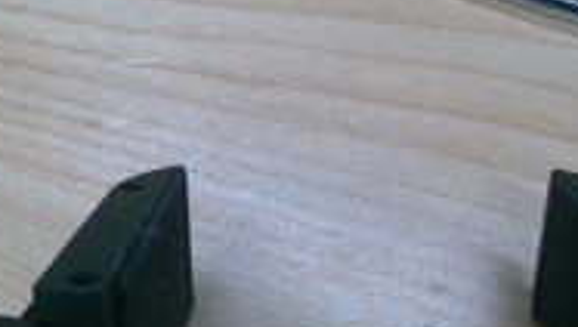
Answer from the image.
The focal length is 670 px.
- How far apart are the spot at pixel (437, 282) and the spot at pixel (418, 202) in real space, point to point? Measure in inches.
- Somewhere around 0.6in.
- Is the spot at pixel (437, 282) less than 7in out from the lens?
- Yes
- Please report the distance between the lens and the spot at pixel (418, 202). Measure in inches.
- 4.5in, roughly.
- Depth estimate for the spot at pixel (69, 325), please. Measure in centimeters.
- Maybe 6.1cm.
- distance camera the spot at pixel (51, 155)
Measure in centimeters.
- Depth: 12.1cm.
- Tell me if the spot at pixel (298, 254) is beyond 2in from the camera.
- Yes
